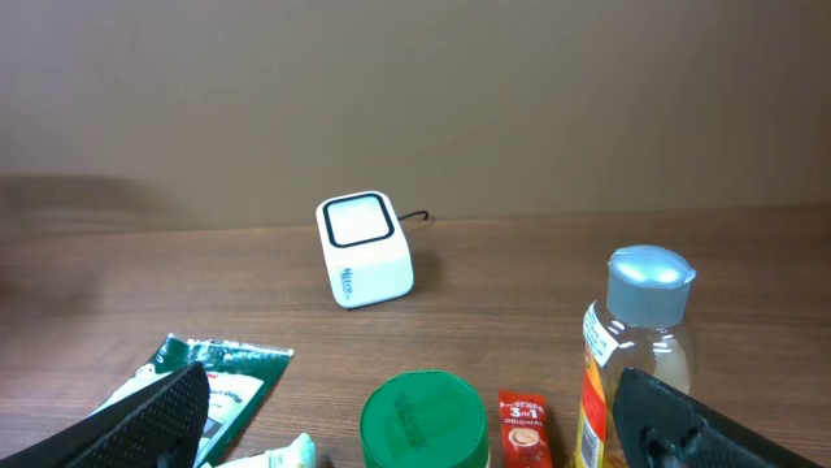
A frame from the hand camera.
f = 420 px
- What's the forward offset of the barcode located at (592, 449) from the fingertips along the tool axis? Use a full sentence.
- Counting only the direction the gripper points, the barcode located at (592, 449) is ahead of the jaw tips by 8.3cm.
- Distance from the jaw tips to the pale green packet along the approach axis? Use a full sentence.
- Along the gripper's pointing direction, the pale green packet lies ahead of the fingertips by 22.6cm.
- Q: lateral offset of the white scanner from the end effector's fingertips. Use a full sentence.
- The left/right gap between the gripper fingers and the white scanner measures 6.1cm left.
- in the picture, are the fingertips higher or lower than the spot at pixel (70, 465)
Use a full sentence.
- The fingertips are higher in the picture.
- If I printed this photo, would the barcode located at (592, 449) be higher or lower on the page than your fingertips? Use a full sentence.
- In the photo, the barcode located at (592, 449) appears lower than the fingertips.
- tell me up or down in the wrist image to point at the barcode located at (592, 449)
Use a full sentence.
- To be aimed dead at the barcode located at (592, 449), I should move in my camera view down.
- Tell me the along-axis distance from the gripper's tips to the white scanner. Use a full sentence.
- The axial distance from the jaws to the white scanner is 35.6cm.
